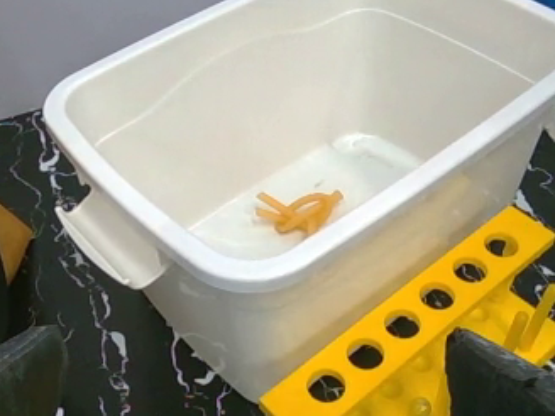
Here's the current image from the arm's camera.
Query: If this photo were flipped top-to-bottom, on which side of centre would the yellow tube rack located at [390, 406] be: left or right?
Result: right
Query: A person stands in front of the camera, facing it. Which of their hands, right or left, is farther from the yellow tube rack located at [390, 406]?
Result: right
